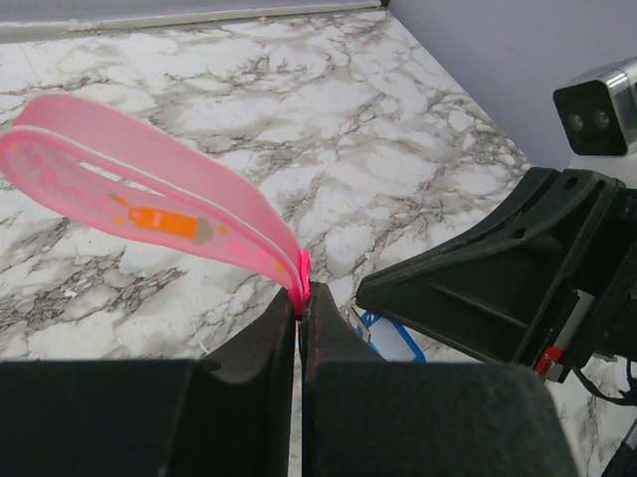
**The surface at [349, 194] closer than 19 cm to the lens? Answer yes or no.**
No.

**I want the depth gap: how far behind the surface at [151, 442] is the surface at [328, 309]? Roughly is fine.**
8 cm.

**Estimate the distance that separates the surface at [328, 309] and the surface at [151, 442]. Roughly is fine.**
8 cm.

**ok so the surface at [186, 265] and the surface at [500, 325], which one is further away from the camera in this shot**
The surface at [186, 265].

**What's the camera's distance to the surface at [592, 200]? Roughly is fine.**
17 cm.

**Estimate depth: the surface at [162, 160]. Roughly is fine.**
9 cm.

**Please give distance of the surface at [349, 194] from the surface at [186, 265]. Roughly is fine.**
21 cm.

